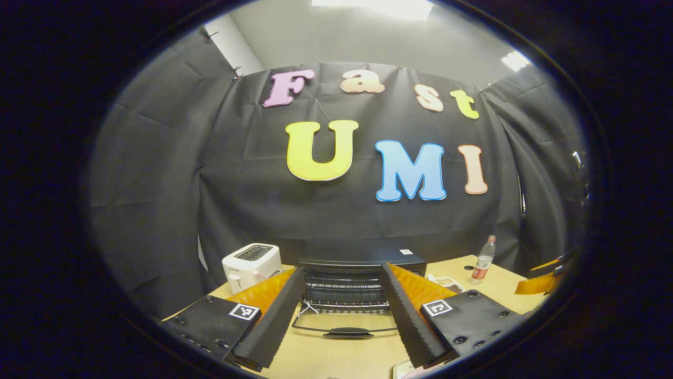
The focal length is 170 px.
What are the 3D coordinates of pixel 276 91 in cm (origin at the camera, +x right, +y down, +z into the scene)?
(-38.0, -72.0, 82.5)

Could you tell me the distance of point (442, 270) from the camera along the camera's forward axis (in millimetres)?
586

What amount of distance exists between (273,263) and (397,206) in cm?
57.5

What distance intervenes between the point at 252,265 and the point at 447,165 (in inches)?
38.06

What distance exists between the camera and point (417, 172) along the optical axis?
73.3cm

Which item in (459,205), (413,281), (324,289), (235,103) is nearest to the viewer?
(413,281)

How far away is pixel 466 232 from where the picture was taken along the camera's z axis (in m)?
0.688

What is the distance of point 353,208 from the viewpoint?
0.725m

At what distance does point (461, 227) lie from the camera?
2.272 feet

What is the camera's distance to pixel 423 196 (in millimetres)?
721

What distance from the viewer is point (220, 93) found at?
0.737 m

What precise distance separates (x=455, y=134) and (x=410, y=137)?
318 millimetres

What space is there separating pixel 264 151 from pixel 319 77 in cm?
65.2

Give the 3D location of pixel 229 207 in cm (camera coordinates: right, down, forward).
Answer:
(-53.9, 8.0, 71.9)

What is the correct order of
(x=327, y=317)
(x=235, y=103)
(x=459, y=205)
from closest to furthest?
(x=327, y=317), (x=459, y=205), (x=235, y=103)

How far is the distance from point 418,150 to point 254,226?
2.981 feet

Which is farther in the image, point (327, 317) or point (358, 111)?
point (358, 111)

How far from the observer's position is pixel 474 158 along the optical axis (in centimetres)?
72.4

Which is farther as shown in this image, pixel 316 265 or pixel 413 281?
pixel 316 265

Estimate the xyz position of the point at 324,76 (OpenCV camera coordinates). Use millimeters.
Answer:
(-82, -847, 826)

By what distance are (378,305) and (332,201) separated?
499 millimetres

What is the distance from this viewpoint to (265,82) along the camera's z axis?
82.0 cm

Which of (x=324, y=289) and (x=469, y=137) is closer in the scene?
(x=324, y=289)
